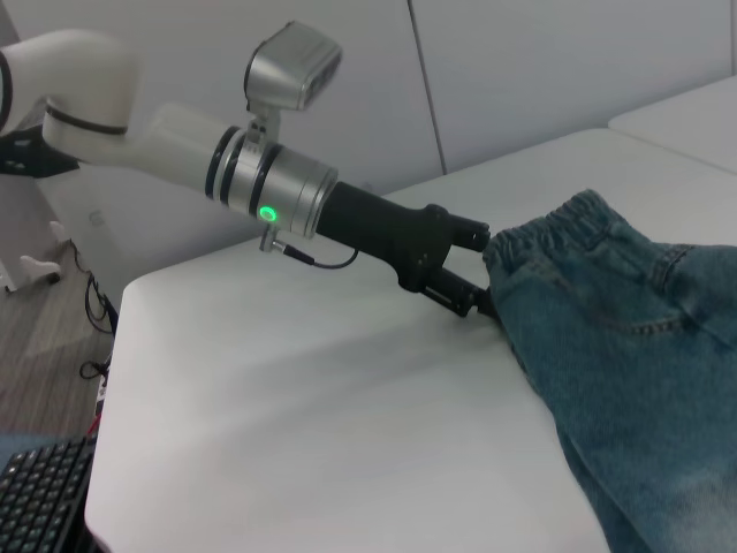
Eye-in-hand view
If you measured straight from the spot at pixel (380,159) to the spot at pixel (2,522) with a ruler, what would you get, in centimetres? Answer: ~55.7 cm.
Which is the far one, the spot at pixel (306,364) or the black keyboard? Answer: The black keyboard.
